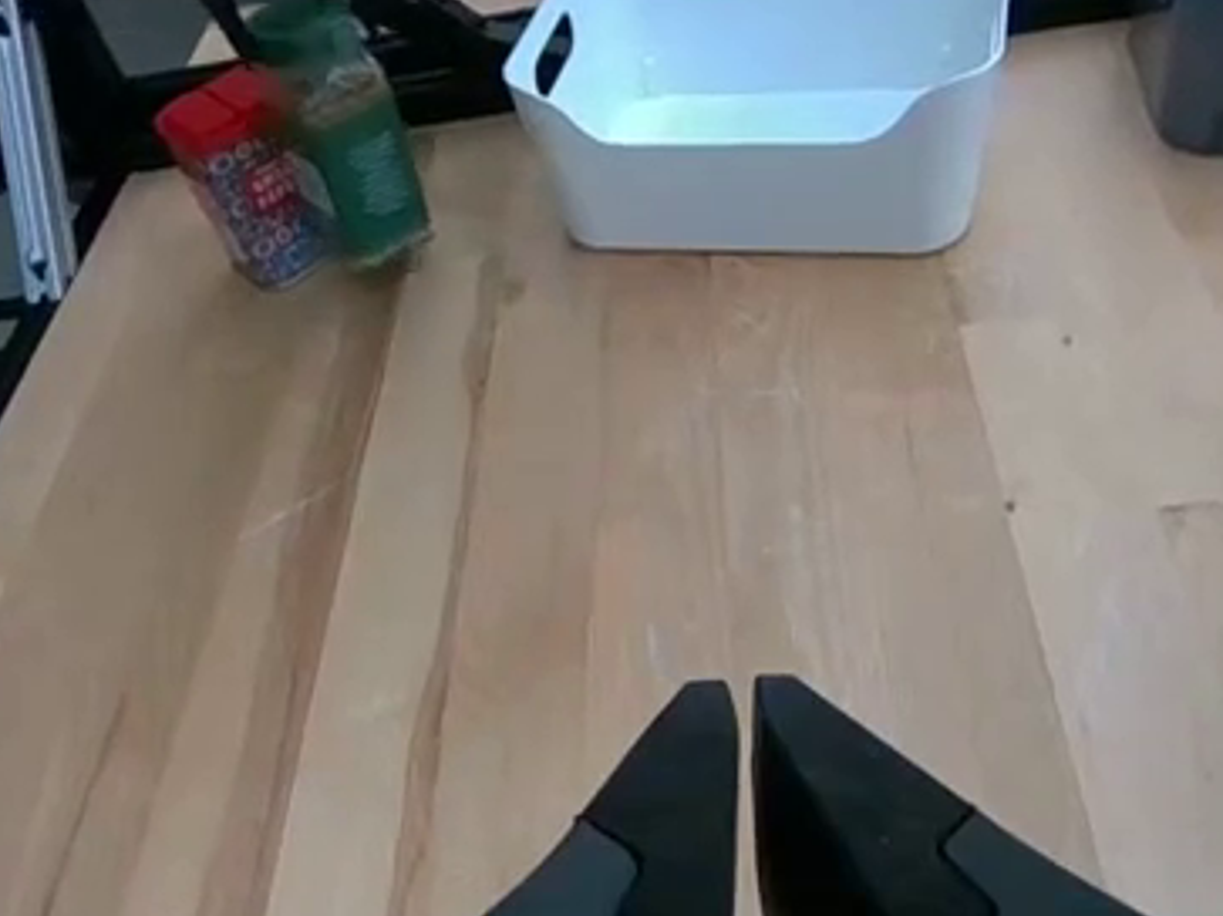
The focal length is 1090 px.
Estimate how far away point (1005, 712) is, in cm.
31.9
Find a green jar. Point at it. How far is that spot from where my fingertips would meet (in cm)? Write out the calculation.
Where the fingertips would meet: at (733, 716), depth ~ 10.9 cm
Green jar: at (348, 136), depth ~ 45.3 cm
Forward = object depth - fingertip depth = 45.3 - 10.9 = 34.4 cm
Right of the fingertips ~ -12.7 cm
Down from the fingertips ~ -18.3 cm
Distance = sqrt(forward**2 + right**2 + down**2) = sqrt(34.4**2 + (-12.7)**2 + (-18.3)**2) = 41.0 cm
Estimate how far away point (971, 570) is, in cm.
35.1
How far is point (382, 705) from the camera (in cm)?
35.7
